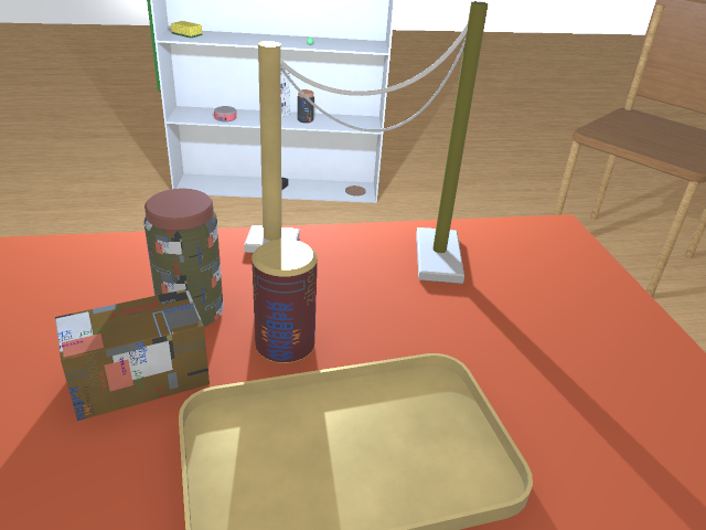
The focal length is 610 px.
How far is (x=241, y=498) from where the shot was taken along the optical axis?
518mm

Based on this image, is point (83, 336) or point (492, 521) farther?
point (83, 336)

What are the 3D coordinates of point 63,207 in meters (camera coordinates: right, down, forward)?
(-1.102, -0.220, 2.330)

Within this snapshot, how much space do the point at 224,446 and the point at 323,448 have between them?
0.299 ft

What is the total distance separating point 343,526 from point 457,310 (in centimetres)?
33.0

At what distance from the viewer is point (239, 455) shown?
555mm

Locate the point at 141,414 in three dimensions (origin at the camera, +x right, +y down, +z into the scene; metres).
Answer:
(-0.204, 0.145, 0.592)

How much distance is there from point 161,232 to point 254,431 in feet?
0.724

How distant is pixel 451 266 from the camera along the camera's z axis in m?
0.814

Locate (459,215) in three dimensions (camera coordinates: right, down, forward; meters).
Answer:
(0.427, -0.197, 2.456)

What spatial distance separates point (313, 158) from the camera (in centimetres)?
258.1

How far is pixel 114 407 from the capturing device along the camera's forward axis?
1.938ft

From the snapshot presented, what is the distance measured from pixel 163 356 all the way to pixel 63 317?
10.3 cm

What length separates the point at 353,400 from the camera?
2.033 ft

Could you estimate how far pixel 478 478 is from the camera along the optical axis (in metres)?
0.549

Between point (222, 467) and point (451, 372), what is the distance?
0.260m

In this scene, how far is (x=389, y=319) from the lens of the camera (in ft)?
2.416

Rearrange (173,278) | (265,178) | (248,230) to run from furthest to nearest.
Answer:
(248,230) > (265,178) > (173,278)

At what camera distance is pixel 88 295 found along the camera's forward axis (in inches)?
29.19

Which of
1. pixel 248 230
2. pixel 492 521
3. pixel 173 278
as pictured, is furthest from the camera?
pixel 248 230

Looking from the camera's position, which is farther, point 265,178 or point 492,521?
point 265,178

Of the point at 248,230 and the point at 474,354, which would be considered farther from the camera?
the point at 248,230

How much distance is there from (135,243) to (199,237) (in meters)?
0.251
